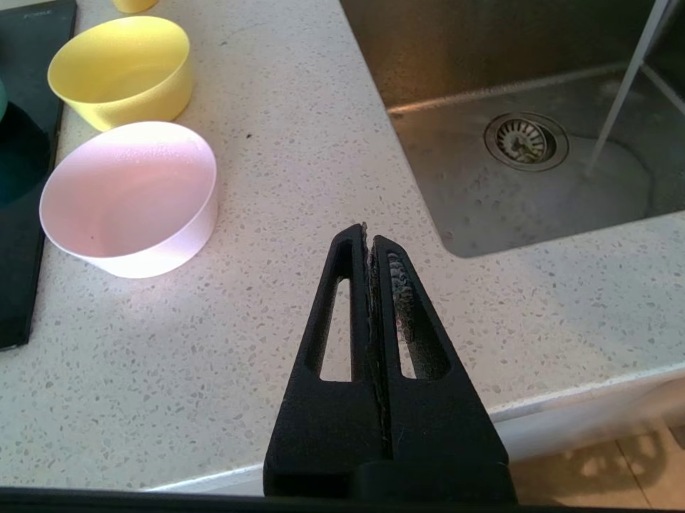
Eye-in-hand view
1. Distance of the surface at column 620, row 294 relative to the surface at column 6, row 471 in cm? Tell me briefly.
About 39.4 cm.
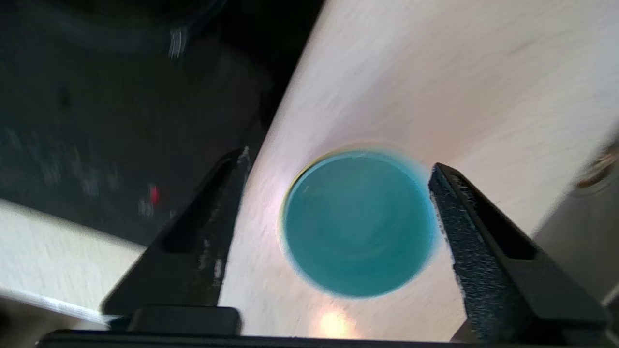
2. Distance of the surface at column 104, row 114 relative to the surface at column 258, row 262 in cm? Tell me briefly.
About 18.5 cm.
